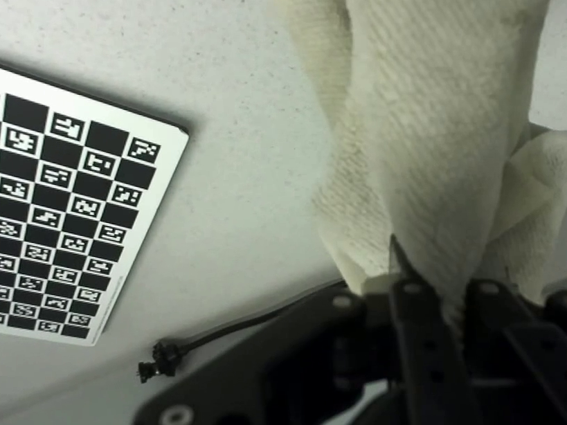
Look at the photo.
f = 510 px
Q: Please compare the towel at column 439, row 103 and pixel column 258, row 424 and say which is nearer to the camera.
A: Pretty sure it's pixel column 258, row 424.
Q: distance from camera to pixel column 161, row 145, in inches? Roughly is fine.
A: 18 inches, roughly.
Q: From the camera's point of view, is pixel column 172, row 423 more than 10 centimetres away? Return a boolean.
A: False
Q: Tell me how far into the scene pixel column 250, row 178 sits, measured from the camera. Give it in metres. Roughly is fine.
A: Maybe 0.51 metres.
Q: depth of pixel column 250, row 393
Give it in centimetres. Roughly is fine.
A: 9 centimetres from the camera.
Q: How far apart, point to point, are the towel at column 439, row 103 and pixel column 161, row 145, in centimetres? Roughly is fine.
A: That's roughly 36 centimetres.
